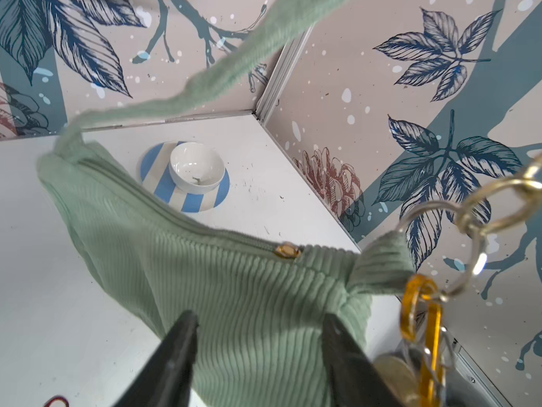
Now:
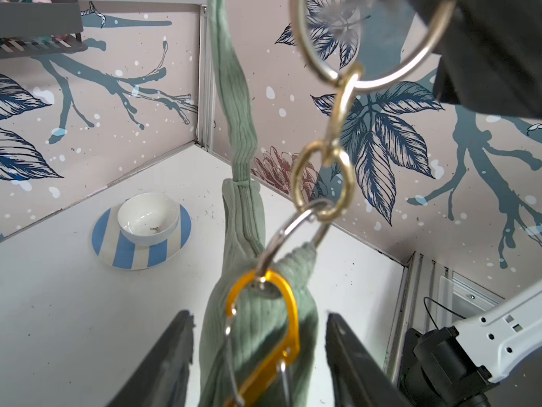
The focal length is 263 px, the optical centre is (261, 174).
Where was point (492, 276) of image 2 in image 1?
[501, 371]
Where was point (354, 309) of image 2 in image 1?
hidden
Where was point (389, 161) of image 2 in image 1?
[442, 214]
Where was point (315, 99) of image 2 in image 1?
[391, 121]
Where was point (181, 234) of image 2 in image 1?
[217, 195]
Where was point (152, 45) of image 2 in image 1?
[252, 5]
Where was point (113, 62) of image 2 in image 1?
[212, 7]
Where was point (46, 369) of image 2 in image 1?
[75, 262]
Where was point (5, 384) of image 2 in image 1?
[41, 259]
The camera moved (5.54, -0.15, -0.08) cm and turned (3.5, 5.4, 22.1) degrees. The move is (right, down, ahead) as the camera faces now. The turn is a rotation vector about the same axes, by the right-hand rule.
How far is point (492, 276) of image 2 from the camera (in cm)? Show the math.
Match in image 1: (501, 371)
Lens distortion: small, but non-square pixels can throw off triangulation
Depth by eye ≈ 60.7 cm
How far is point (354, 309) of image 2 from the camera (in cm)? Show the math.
Match in image 1: hidden, so can't triangulate
Depth by eye ≈ 53.5 cm
